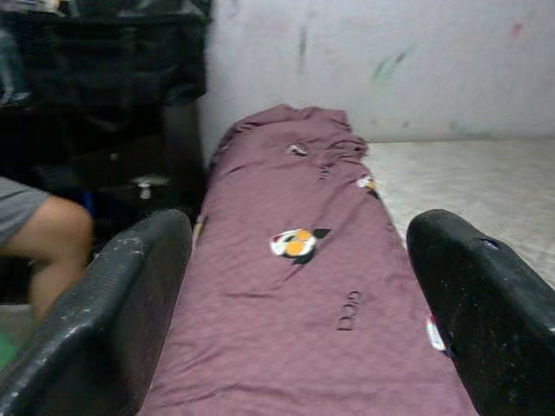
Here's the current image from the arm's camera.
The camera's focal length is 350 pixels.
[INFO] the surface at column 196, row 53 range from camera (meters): 0.921
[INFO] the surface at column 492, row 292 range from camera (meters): 0.064
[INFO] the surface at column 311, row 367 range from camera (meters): 0.480
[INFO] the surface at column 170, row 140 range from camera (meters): 1.012
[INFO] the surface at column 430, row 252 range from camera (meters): 0.090
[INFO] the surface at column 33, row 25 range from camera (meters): 0.829
